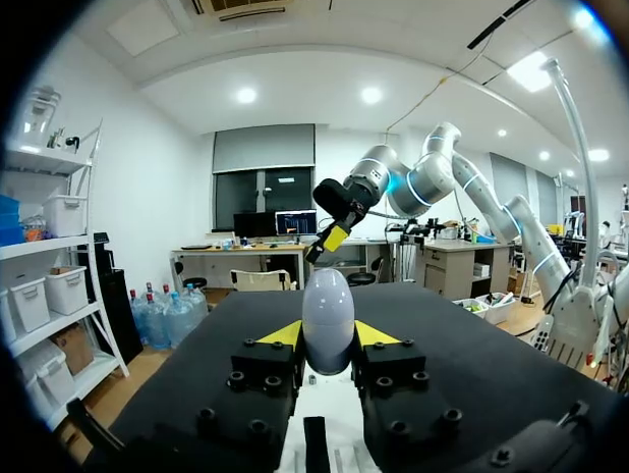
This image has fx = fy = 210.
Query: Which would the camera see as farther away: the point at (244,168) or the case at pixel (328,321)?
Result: the point at (244,168)
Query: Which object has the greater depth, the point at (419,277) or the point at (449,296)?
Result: the point at (419,277)
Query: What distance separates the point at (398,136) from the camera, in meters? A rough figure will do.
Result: approx. 2.9 m
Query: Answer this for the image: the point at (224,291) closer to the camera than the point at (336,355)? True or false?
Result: false
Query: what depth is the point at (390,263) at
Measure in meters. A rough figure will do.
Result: approx. 2.5 m
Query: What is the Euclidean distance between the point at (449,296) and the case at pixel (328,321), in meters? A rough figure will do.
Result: approx. 2.0 m
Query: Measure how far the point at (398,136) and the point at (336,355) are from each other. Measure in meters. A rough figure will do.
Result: approx. 3.5 m
